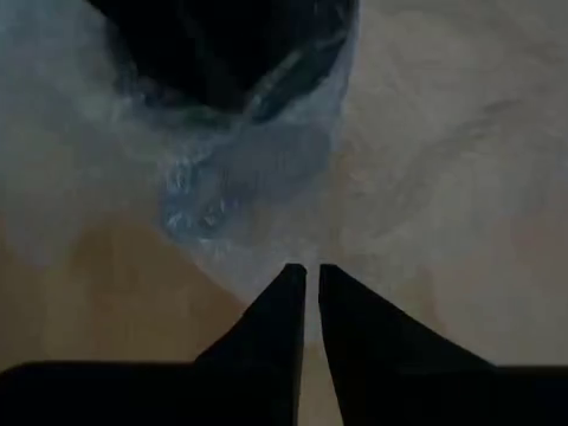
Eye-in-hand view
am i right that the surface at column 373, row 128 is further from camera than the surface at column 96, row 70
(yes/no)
no

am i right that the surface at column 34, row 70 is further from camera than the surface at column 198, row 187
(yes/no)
yes

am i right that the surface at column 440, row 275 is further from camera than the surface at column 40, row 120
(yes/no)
no

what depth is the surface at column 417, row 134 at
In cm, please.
I'd estimate 21cm.

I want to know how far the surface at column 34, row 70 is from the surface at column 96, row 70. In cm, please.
It's about 5cm.

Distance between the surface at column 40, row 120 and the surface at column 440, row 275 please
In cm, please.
About 27cm apart.

